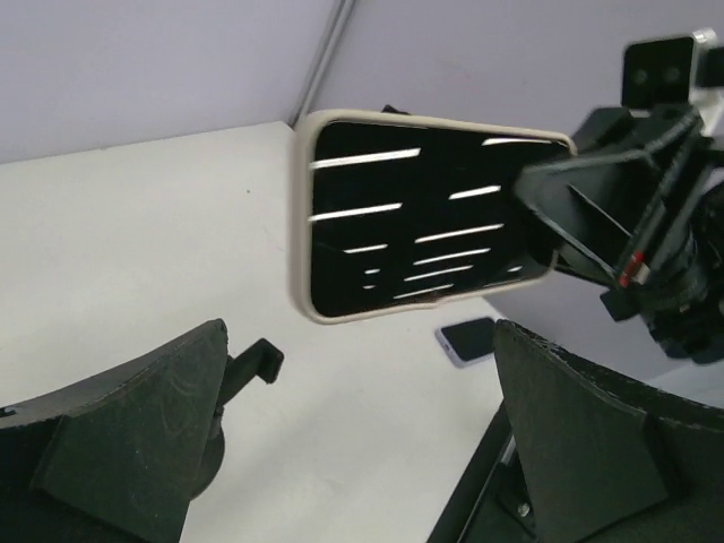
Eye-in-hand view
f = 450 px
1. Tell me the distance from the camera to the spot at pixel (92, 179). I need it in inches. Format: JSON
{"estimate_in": 24}
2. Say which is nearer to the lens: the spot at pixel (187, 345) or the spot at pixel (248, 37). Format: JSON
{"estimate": "spot at pixel (187, 345)"}
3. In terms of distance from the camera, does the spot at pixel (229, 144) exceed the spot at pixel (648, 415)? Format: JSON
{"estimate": true}
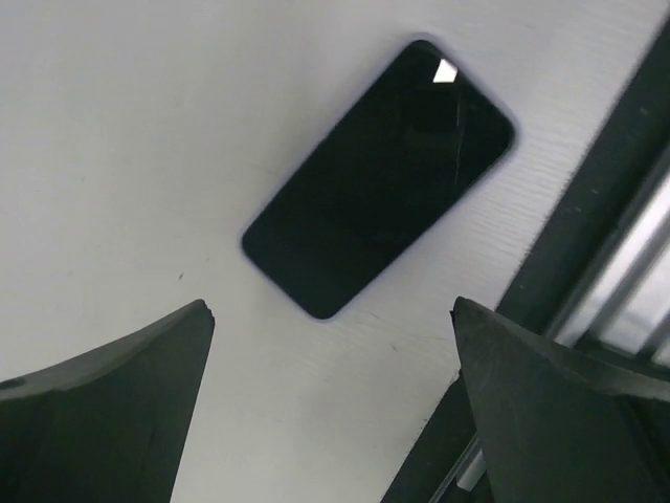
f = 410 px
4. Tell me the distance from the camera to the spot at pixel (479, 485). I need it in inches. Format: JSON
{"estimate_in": 11}
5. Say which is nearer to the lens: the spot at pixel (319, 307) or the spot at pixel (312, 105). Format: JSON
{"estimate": "spot at pixel (312, 105)"}
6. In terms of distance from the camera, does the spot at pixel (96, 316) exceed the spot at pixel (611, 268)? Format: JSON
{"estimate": true}
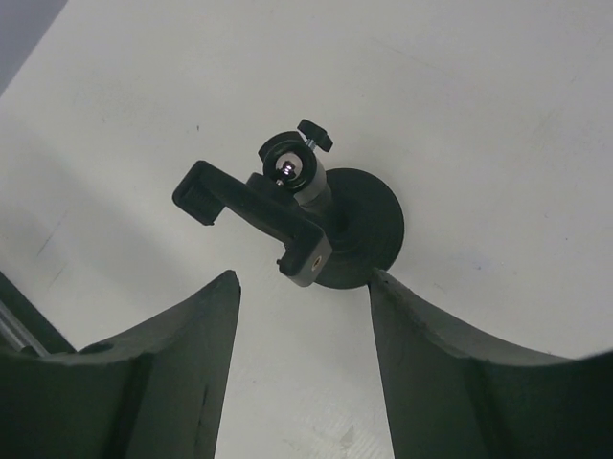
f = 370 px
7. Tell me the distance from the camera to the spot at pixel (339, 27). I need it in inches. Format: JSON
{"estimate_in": 15}
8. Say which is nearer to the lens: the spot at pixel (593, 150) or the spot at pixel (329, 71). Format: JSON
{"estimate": "spot at pixel (593, 150)"}
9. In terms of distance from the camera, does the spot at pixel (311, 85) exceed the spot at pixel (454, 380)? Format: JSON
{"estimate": true}
